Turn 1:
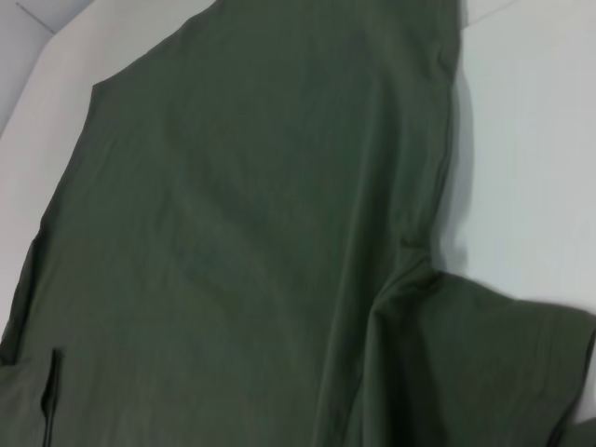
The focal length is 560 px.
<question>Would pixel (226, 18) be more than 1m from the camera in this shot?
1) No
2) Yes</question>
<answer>1) No</answer>
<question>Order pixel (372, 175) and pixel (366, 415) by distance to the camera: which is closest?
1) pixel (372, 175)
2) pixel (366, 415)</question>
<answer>2) pixel (366, 415)</answer>
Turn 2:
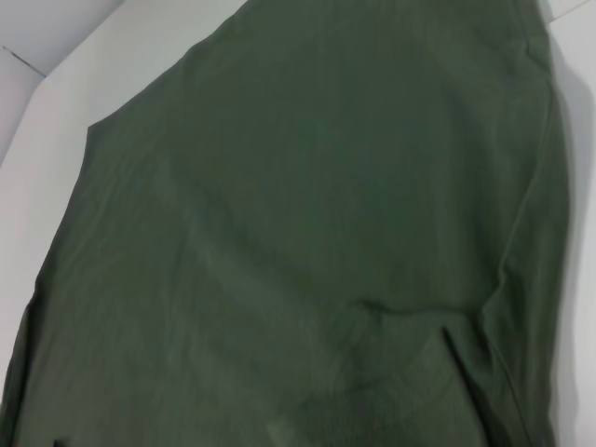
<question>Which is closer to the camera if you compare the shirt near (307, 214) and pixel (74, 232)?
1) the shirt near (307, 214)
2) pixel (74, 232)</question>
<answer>1) the shirt near (307, 214)</answer>
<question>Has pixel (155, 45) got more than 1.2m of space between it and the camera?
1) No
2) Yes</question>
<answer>1) No</answer>
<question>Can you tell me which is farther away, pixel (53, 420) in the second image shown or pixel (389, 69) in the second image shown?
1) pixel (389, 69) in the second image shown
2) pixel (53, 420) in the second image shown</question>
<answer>2) pixel (53, 420) in the second image shown</answer>
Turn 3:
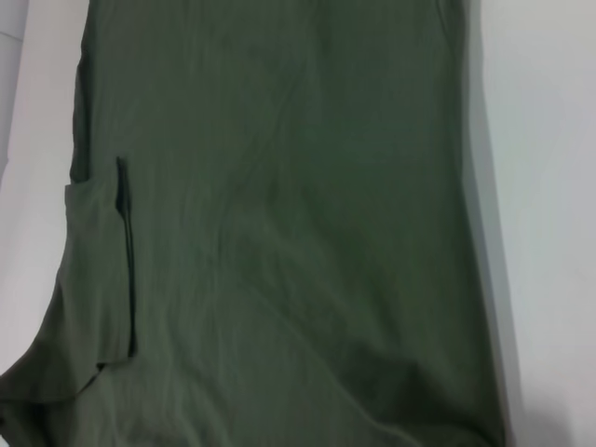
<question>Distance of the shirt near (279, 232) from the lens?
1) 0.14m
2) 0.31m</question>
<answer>2) 0.31m</answer>
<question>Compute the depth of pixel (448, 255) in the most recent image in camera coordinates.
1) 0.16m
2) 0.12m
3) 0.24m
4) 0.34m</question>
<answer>3) 0.24m</answer>
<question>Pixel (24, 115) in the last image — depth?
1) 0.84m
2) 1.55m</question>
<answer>1) 0.84m</answer>
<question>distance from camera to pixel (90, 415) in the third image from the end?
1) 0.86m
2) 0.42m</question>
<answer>2) 0.42m</answer>
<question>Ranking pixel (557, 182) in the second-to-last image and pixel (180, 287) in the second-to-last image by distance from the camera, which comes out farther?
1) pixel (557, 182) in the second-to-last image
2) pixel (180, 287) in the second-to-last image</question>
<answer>2) pixel (180, 287) in the second-to-last image</answer>
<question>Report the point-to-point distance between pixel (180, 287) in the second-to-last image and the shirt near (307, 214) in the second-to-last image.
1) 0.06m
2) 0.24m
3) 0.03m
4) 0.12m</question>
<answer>4) 0.12m</answer>
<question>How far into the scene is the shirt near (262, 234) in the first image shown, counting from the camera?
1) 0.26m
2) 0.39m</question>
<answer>2) 0.39m</answer>
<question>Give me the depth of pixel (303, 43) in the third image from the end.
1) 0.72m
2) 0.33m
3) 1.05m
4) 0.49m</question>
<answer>4) 0.49m</answer>
